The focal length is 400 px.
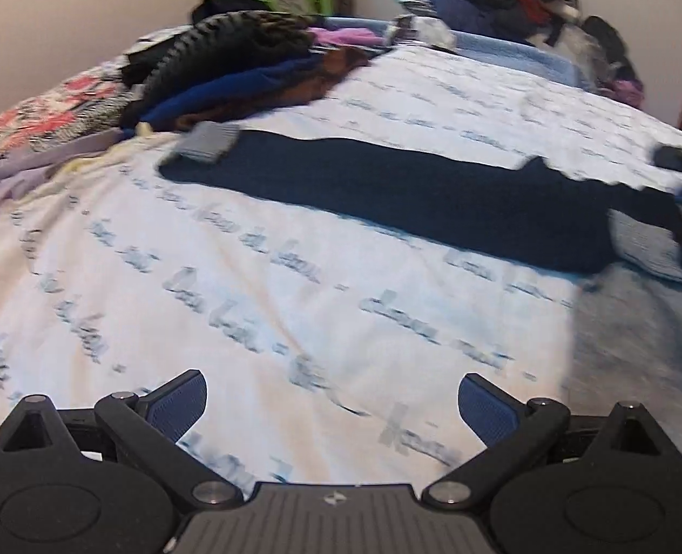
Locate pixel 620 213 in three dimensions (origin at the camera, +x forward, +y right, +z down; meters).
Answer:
(0.301, 0.255, -0.059)

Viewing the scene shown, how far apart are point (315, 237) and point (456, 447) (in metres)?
0.173

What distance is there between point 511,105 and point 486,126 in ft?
0.369

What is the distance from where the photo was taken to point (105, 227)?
296 mm

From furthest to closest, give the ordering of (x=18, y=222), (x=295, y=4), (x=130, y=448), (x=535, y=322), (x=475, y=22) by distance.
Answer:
(x=295, y=4) → (x=475, y=22) → (x=18, y=222) → (x=535, y=322) → (x=130, y=448)

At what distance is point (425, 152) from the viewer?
372mm

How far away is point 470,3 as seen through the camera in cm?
138.7

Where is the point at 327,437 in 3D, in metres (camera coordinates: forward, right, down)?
(0.178, -0.006, 0.075)

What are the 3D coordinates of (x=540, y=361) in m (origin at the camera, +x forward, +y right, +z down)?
(0.208, 0.114, 0.048)

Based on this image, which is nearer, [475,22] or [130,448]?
[130,448]

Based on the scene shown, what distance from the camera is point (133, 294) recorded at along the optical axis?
0.241m

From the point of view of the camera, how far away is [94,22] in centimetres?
133.8

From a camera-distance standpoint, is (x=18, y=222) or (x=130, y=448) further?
(x=18, y=222)

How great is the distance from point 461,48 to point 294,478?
1.104 m

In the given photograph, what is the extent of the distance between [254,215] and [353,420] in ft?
0.594

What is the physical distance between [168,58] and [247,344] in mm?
513

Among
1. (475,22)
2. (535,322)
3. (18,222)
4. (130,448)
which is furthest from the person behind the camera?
(475,22)

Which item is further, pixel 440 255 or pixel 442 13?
pixel 442 13

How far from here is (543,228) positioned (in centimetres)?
28.4

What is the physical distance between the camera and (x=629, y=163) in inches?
15.17

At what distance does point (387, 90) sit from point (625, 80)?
192.7 cm

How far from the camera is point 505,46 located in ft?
2.926

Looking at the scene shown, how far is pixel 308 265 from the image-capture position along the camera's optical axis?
26.4 cm
